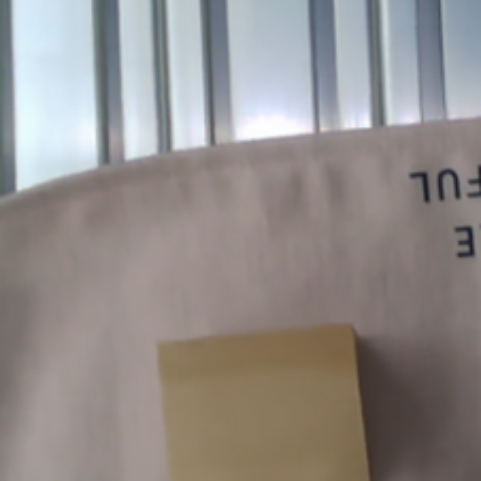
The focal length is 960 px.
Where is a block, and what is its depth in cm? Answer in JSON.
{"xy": [267, 448], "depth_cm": 29.0}
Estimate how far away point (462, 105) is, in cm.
35.5
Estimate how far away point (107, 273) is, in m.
0.347
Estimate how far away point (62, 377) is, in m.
0.347
